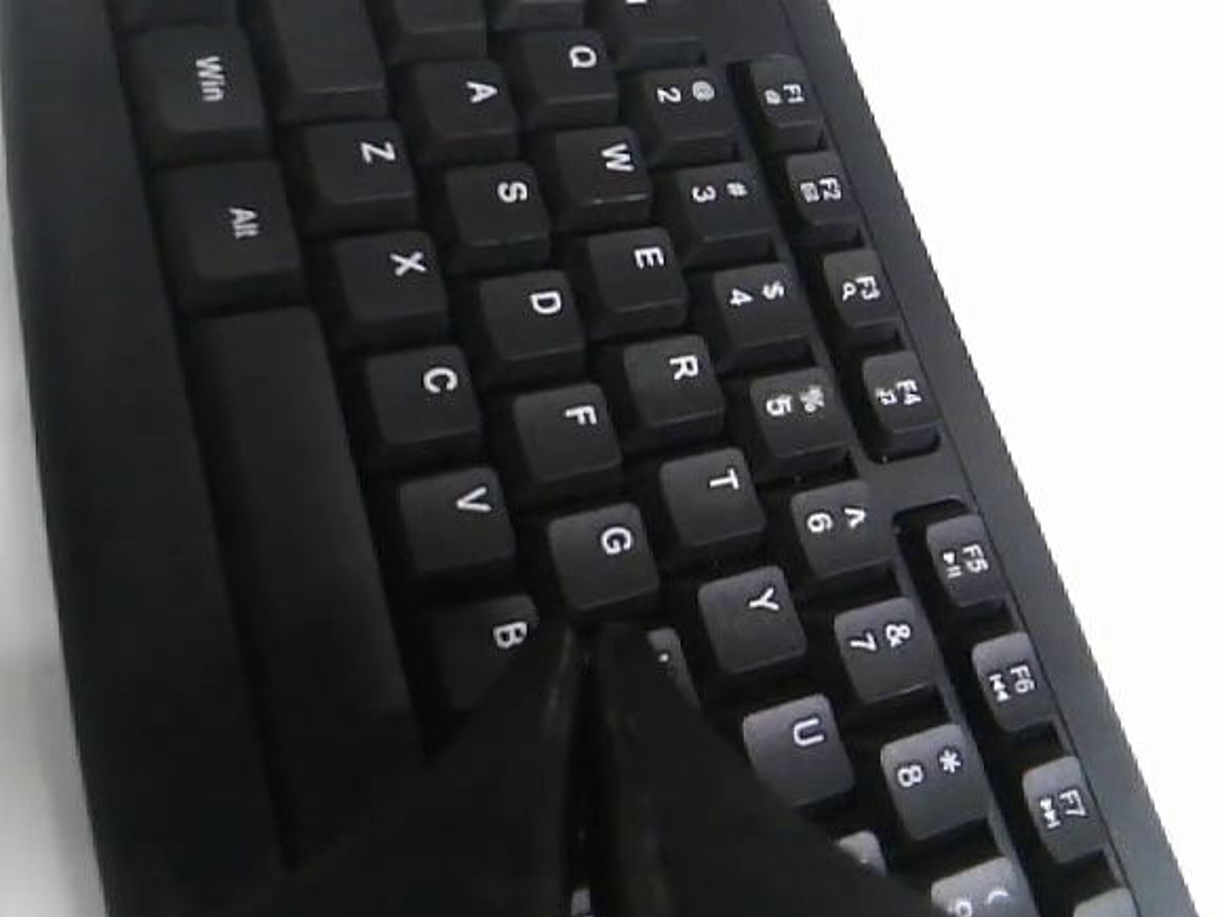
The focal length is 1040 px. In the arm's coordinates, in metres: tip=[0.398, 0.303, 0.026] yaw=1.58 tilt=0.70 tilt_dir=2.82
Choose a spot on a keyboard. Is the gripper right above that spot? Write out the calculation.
Keyboard: at (534, 296)
Going straight down, the gripper lands at: (541, 757)
Gap right in the picture: about -0.002 m
Gap up in the picture: about 0.067 m
Picture right, in the arm's axes = (cos(yaw), sin(yaw)) = (cos(1.58), sin(1.58)) = (-0.009, 1.000)
Picture up, in the arm's axes = (-sin(yaw), cos(yaw)) = (-1.000, -0.009)
Move = gap right * picture right + gap up * picture up = -0.002 * (-0.009, 1.000) + 0.067 * (-1.000, -0.009) = (-0.067, -0.003) m
New position = tip + move = (0.398, 0.303) + (-0.067, -0.003) = (0.331, 0.300) m
Distance to move = sqrt((-0.067)^2 + (-0.003)^2) = 0.067 m
Lined up (within 0.02 m)? 0.067 >= 0.02, so no
